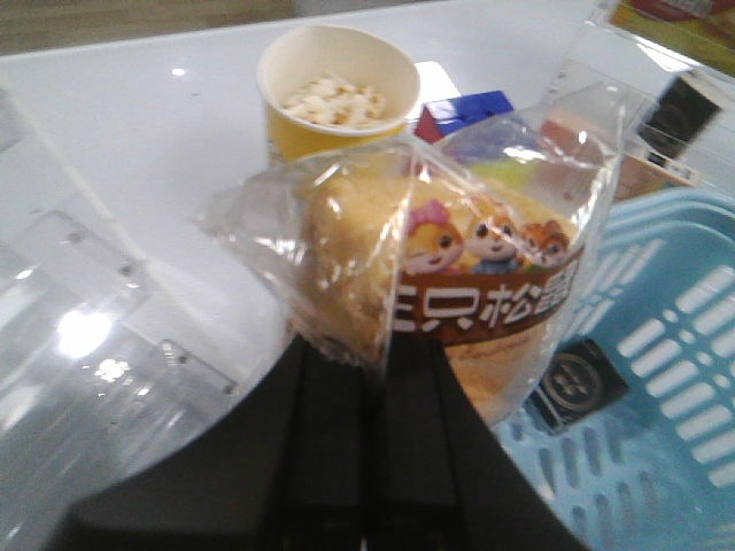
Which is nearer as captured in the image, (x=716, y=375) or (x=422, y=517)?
(x=422, y=517)

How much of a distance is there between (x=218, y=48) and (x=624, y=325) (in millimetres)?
540

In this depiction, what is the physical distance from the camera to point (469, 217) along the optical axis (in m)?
0.12

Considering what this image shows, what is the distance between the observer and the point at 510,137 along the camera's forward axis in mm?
150

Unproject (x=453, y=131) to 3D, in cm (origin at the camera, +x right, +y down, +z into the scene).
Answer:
(7.7, -10.9, 51.6)

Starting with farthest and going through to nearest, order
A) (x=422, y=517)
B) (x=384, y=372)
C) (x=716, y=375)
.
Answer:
(x=716, y=375) → (x=384, y=372) → (x=422, y=517)

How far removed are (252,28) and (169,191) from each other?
281mm

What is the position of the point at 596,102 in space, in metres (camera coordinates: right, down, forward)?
(0.066, -0.043, 0.164)

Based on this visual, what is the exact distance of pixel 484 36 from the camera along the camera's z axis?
778 millimetres

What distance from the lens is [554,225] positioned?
12.8 cm

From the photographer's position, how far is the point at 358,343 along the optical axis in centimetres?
10.5

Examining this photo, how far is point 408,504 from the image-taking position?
7.2cm

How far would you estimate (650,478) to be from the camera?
0.44m

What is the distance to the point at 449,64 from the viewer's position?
2.389ft

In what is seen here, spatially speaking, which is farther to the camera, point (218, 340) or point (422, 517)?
point (218, 340)

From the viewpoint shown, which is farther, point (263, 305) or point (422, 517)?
point (263, 305)

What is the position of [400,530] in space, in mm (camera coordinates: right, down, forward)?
(4, 36, 72)

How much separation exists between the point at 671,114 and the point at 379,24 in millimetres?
392

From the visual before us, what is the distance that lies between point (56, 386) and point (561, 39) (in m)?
0.74

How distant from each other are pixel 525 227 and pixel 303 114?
339mm

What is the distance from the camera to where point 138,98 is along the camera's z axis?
61.5cm

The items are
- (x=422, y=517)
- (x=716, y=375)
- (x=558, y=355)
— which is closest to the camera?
(x=422, y=517)
